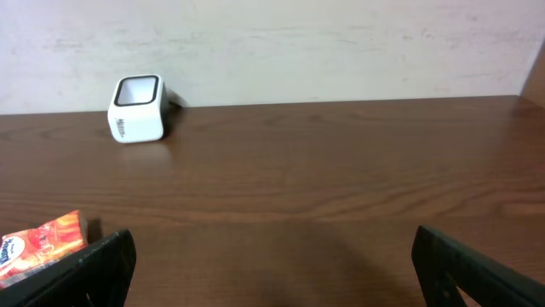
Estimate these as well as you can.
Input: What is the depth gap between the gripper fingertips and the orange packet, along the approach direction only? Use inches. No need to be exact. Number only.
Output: 5
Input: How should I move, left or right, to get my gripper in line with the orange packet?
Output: left
